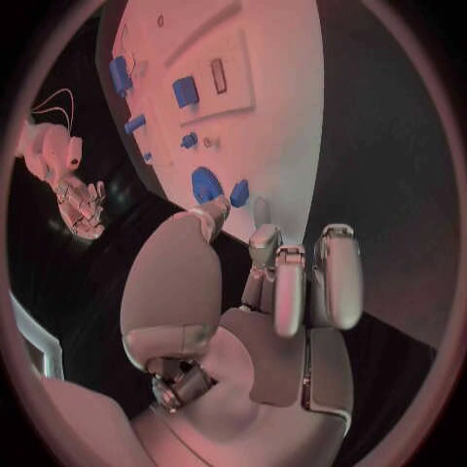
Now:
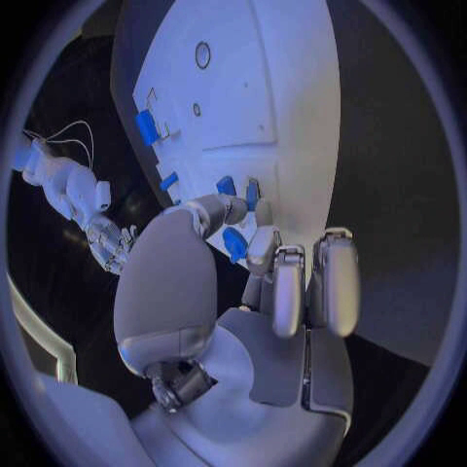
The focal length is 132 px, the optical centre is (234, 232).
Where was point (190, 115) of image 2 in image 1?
[156, 32]
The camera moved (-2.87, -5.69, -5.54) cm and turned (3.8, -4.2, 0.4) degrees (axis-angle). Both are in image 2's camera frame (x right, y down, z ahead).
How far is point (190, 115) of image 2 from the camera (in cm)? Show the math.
In image 1: (156, 32)
Lens distortion: too large to triangulate
Depth by eye: about 13.5 cm
